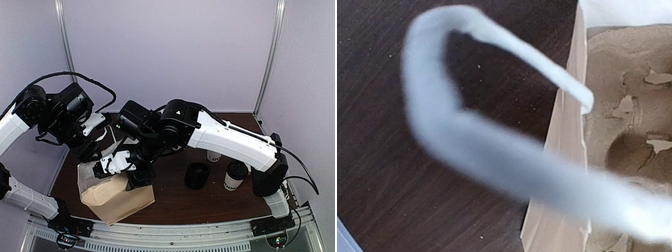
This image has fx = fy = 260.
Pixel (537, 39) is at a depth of 35.7 cm.
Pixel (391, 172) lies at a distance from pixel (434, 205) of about 8.6 cm.
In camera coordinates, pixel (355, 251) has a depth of 38.9 cm.
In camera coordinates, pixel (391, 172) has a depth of 37.8 cm.
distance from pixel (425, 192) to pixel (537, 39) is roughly 27.7 cm
